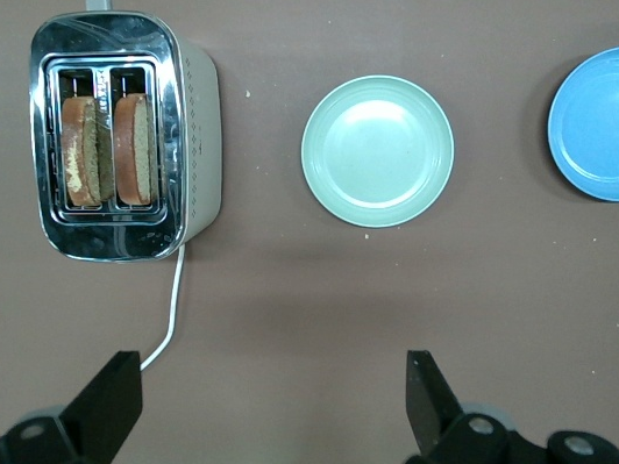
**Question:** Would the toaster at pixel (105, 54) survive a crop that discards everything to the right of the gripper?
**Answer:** yes

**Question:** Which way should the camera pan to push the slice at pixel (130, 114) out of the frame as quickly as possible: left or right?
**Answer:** right

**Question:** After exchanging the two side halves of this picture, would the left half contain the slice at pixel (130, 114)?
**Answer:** no

